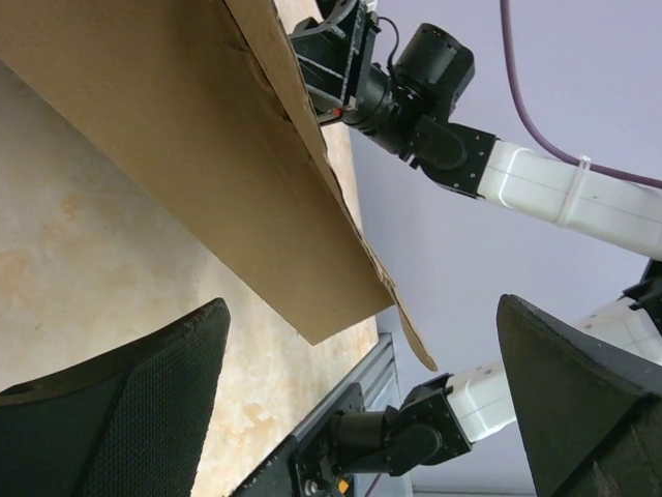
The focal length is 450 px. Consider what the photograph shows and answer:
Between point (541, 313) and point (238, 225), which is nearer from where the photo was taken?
point (541, 313)

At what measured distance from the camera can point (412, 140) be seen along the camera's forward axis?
41.6 centimetres

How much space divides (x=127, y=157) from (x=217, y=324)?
0.09 meters

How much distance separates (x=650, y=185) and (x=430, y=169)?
0.624 feet

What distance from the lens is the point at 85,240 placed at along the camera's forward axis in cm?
24.8

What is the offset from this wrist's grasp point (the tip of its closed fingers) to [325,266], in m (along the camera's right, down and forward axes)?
(-0.014, -0.010, 0.090)

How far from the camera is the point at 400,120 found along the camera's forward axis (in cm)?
42.4

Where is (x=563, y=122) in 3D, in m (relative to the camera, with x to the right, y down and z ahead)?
(0.361, -0.195, 0.665)

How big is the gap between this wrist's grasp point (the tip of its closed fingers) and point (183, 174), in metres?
0.10

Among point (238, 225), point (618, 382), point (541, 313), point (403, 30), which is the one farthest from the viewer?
point (403, 30)

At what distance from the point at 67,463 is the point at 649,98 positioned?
0.79m

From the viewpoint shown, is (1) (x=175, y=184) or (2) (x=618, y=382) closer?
(2) (x=618, y=382)

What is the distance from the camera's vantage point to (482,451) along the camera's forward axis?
783 mm

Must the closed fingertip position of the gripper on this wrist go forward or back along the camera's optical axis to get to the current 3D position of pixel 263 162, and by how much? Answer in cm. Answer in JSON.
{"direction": "forward", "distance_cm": 4.2}

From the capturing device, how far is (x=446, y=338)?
2.484 ft

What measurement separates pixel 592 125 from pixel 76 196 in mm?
689

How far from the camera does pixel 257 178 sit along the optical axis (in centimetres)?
19.6

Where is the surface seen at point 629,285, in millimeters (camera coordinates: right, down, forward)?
(459, 57, 649)

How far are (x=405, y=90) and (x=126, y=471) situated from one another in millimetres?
402

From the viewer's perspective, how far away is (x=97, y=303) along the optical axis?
25.0cm

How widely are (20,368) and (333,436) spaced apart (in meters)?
0.33

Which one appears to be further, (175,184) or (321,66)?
(321,66)

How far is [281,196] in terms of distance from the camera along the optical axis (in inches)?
8.01

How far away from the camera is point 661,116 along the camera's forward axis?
2.025 ft

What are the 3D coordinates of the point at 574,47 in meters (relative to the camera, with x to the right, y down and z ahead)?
(0.372, -0.308, 0.650)

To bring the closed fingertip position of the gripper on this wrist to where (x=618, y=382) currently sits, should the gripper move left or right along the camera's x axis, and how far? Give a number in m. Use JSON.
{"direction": "right", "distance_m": 0.039}

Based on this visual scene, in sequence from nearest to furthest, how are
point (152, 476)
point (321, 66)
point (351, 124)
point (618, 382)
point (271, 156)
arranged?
point (618, 382), point (152, 476), point (271, 156), point (321, 66), point (351, 124)
